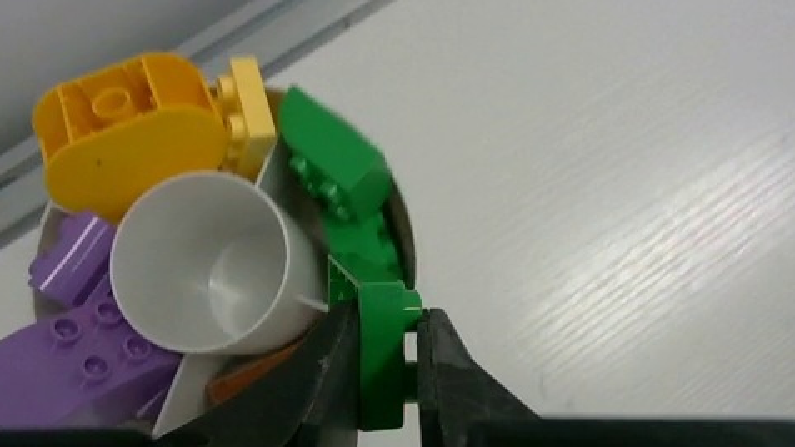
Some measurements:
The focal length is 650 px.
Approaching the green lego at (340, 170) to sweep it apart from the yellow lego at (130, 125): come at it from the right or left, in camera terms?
left
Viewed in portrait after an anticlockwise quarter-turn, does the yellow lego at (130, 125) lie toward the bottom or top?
bottom
